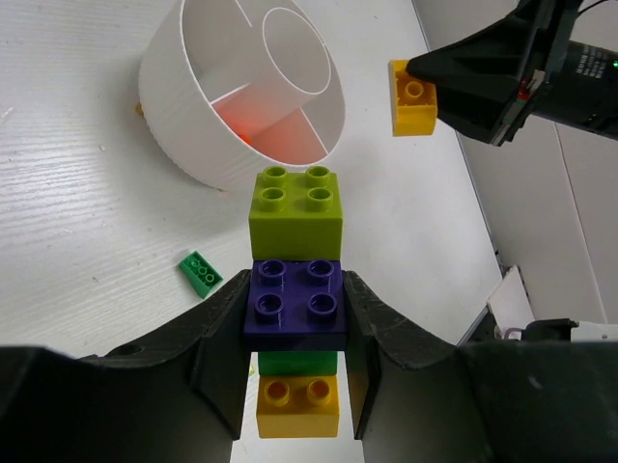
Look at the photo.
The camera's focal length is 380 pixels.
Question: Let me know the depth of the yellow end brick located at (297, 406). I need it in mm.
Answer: 139 mm

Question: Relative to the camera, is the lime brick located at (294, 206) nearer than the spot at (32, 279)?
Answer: yes

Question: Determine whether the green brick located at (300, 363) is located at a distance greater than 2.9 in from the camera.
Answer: yes

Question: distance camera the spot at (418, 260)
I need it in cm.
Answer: 54.3 cm

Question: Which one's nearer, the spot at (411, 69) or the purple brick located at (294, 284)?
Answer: the purple brick located at (294, 284)

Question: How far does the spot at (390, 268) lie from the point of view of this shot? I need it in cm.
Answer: 49.0 cm

